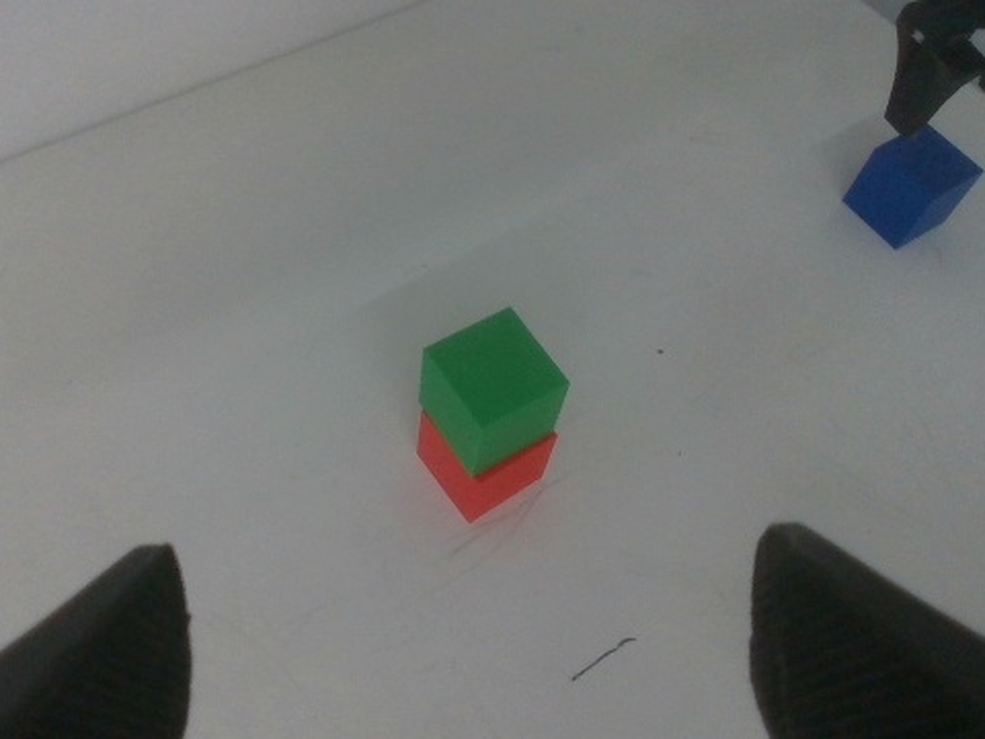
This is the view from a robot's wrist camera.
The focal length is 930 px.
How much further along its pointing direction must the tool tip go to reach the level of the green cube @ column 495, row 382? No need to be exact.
About 29cm.
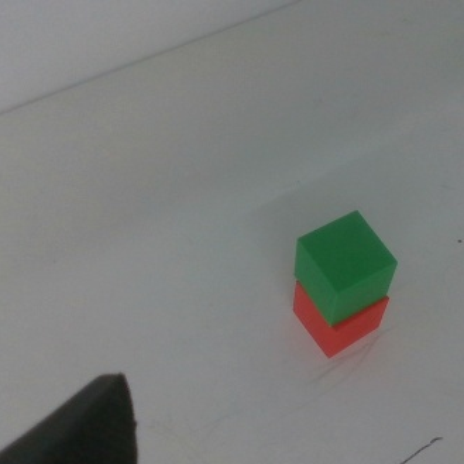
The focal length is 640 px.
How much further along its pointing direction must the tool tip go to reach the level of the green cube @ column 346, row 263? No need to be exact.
About 29cm.
